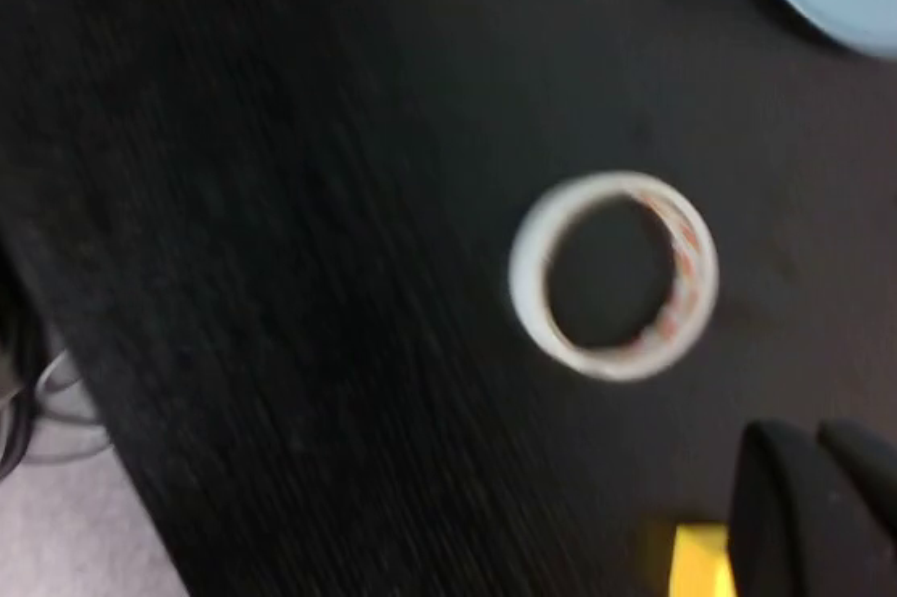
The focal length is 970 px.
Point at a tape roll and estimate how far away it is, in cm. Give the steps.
Pixel: (662, 343)
Opposite edges: (509, 276), (717, 276)
Span in pixels = 717 - 509 = 208 px
True span ~ 10.1 cm
Distance from the camera = focal length * true span / span in pixels = 970 * 10.1 / 208 = 47.1 cm
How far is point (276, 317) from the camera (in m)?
0.427
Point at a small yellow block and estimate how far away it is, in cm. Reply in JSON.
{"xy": [702, 573], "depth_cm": 47.0}
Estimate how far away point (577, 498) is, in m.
0.478
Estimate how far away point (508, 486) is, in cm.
46.7
